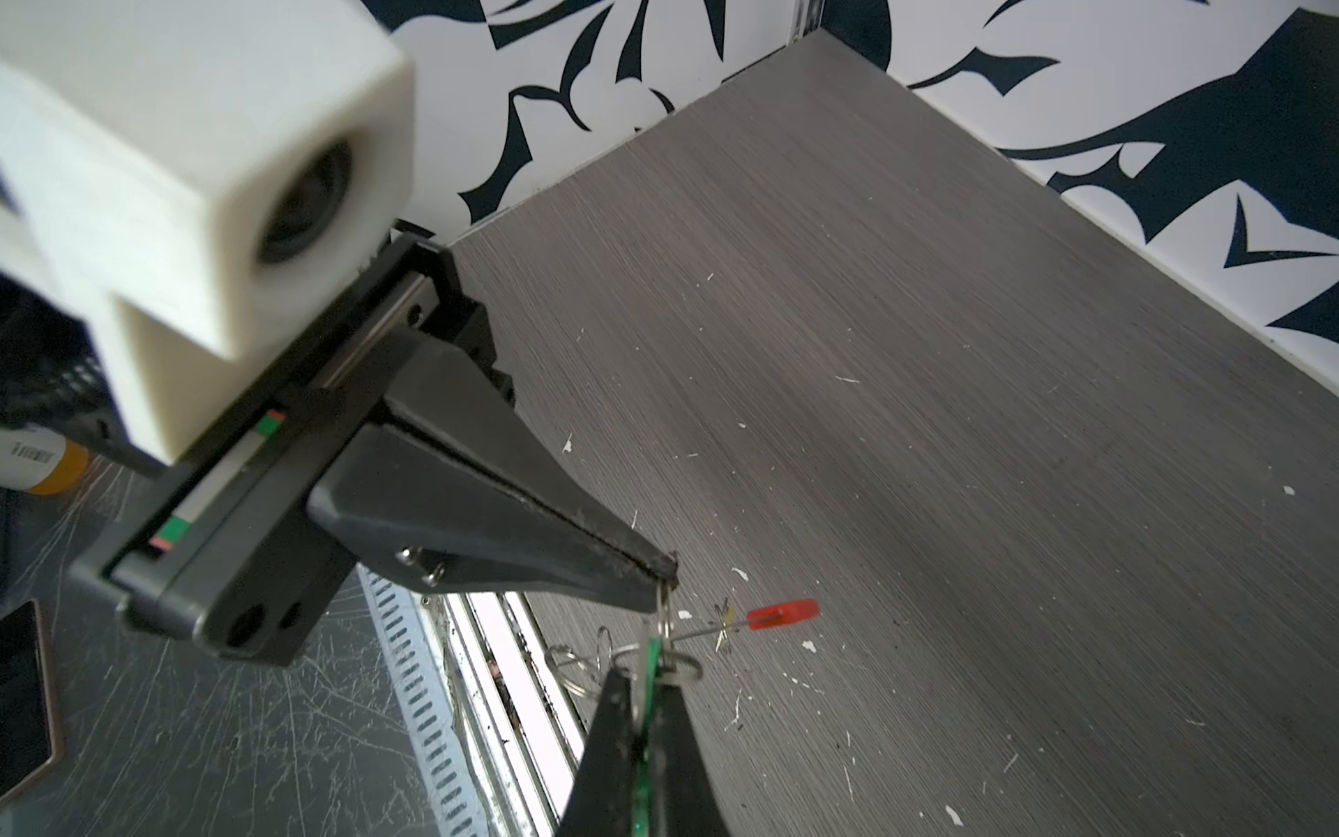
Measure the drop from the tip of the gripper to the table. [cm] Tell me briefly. The drop is 33.3 centimeters.
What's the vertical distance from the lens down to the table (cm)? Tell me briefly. The camera is at 43.9 centimeters.
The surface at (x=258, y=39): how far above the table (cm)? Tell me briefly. Its height is 41.8 centimeters.
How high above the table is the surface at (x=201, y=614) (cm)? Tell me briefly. Its height is 36.3 centimeters.
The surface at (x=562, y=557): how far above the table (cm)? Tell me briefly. Its height is 33.3 centimeters.
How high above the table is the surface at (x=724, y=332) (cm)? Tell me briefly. Its height is 0.0 centimeters.
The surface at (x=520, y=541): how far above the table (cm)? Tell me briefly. It's 33.8 centimeters up.
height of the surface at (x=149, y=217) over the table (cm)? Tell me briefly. It's 41.4 centimeters up.
